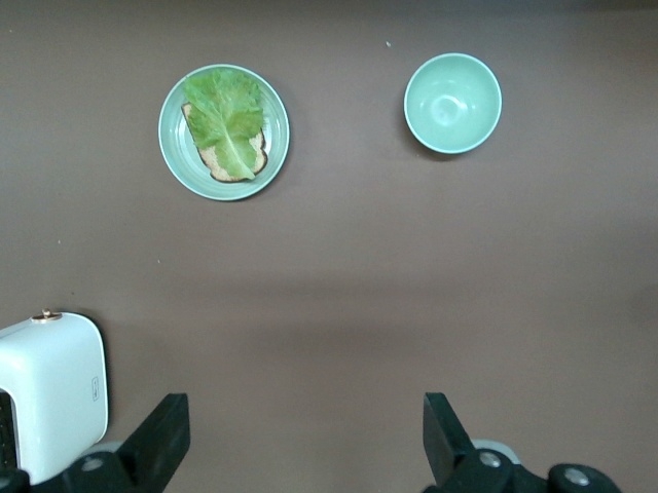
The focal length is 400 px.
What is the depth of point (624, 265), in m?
0.620
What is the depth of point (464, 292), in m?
0.635
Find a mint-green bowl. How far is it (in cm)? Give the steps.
Position in the image: (453, 98)
Endpoints: (452, 53), (452, 153)
Size in pixels = 153 - 53 = 100 px
Physical size ~ 13.6 cm
Distance = focal length * physical size / size in pixels = 400 * 13.6 / 100 = 54.4 cm
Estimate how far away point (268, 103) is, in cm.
59.6
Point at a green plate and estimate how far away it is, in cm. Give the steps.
Position in the image: (183, 161)
Endpoints: (224, 64), (224, 200)
Size in pixels = 200 - 64 = 136 px
Physical size ~ 20.0 cm
Distance = focal length * physical size / size in pixels = 400 * 20.0 / 136 = 58.8 cm
